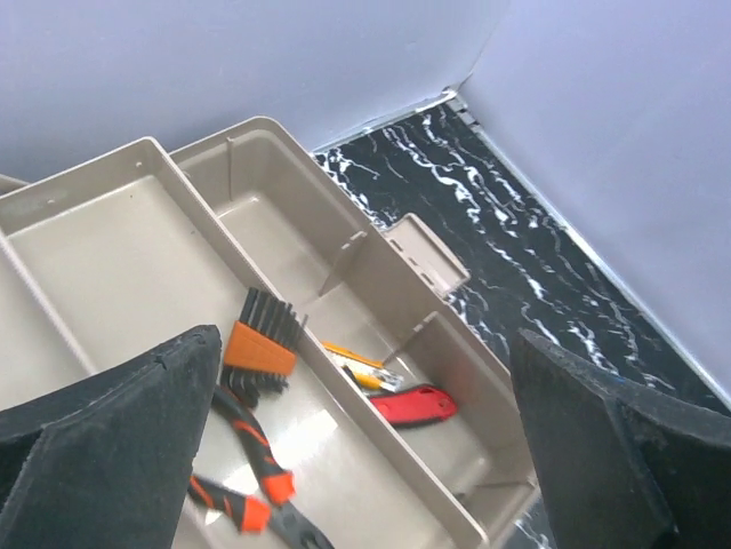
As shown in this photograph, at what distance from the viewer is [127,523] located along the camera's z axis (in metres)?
0.094

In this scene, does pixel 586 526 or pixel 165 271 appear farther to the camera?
pixel 165 271

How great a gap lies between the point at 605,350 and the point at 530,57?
0.409 m

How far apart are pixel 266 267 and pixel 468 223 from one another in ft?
0.898

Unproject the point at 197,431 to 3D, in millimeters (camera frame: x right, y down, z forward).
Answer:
(-45, 42, 133)

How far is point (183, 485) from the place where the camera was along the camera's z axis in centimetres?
12.3

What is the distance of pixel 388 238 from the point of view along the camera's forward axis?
1.553 ft

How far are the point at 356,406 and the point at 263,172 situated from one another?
0.987ft

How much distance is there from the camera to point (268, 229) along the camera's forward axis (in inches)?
21.91

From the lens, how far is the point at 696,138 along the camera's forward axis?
22.48 inches

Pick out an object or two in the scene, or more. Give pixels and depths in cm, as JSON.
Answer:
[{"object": "red utility knife", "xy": [415, 404], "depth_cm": 48.7}]

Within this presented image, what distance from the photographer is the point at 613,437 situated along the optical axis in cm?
8.6

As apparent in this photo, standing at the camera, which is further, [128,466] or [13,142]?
[13,142]

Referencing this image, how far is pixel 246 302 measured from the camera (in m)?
0.345

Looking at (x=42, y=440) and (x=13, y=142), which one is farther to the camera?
(x=13, y=142)

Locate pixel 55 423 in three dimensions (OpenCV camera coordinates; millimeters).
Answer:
(-48, 23, 76)

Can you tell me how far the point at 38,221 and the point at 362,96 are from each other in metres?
0.406

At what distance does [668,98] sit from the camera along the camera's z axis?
0.573 m
